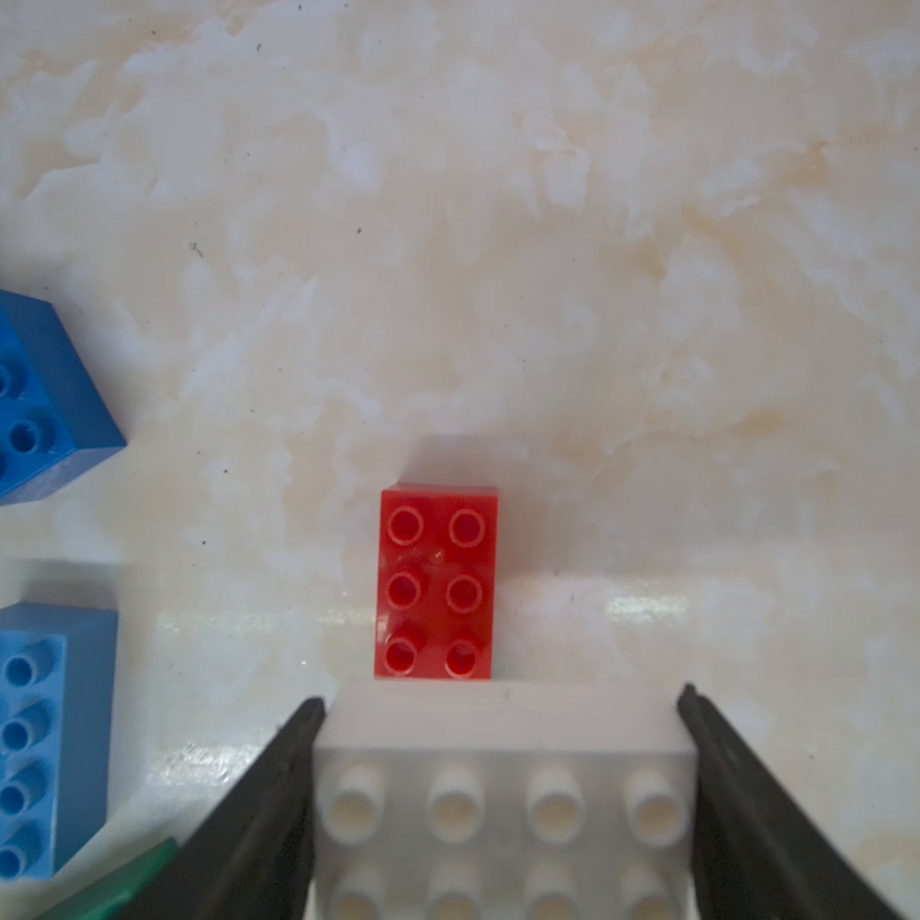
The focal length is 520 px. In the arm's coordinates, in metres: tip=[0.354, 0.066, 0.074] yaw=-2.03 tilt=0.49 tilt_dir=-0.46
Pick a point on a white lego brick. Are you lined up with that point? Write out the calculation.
White lego brick: pixel (505, 797)
Where the gripper would land: (506, 739)
Error right in the picture ≈ 0.000 m
Error up in the picture ≈ 0.002 m
Picture right, in the arm's axes = (cos(yaw), sin(yaw)) = (cos(-2.03), sin(-2.03)) = (-0.443, -0.896)
Picture up, in the arm's axes = (-sin(yaw), cos(yaw)) = (0.896, -0.443)
Move = error right * picture right + error up * picture up = 0.000 * (-0.443, -0.896) + 0.002 * (0.896, -0.443) = (0.002, -0.001) m
New position = tip + move = (0.354, 0.066) + (0.002, -0.001) = (0.356, 0.065) m
Length of the move = sqrt(0.002^2 + (-0.001)^2) = 0.002 m
Lined up (within 0.02 m)? 0.002 < 0.02, so yes
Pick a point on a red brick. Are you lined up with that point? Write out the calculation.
Red brick: pixel (436, 585)
Where the gripper would land: (506, 739)
Error right in the picture ≈ -0.018 m
Error up in the picture ≈ 0.017 m
Picture right, in the arm's axes = (cos(yaw), sin(yaw)) = (cos(-2.03), sin(-2.03)) = (-0.443, -0.896)
Picture up, in the arm's axes = (-sin(yaw), cos(yaw)) = (0.896, -0.443)
Move = error right * picture right + error up * picture up = -0.018 * (-0.443, -0.896) + 0.017 * (0.896, -0.443) = (0.023, 0.009) m
New position = tip + move = (0.354, 0.066) + (0.023, 0.009) = (0.377, 0.075) m
Length of the move = sqrt(0.023^2 + 0.009^2) = 0.025 m
Lined up (within 0.02 m)? 0.025 >= 0.02, so no
